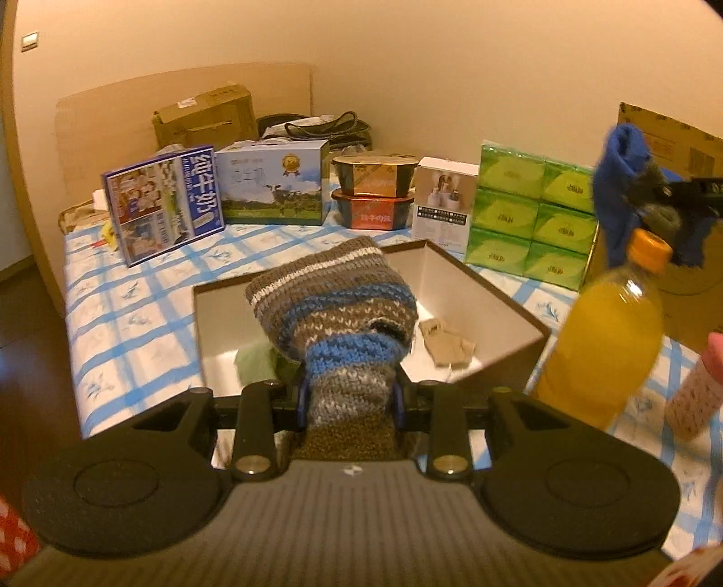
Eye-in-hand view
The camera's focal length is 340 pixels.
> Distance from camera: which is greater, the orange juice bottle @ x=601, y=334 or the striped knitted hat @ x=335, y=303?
The orange juice bottle.
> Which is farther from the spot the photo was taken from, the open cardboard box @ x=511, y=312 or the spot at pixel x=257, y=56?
The spot at pixel x=257, y=56.
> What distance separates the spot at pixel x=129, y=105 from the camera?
40.9 in.
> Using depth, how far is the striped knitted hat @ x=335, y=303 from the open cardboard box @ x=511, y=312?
12.1 in.
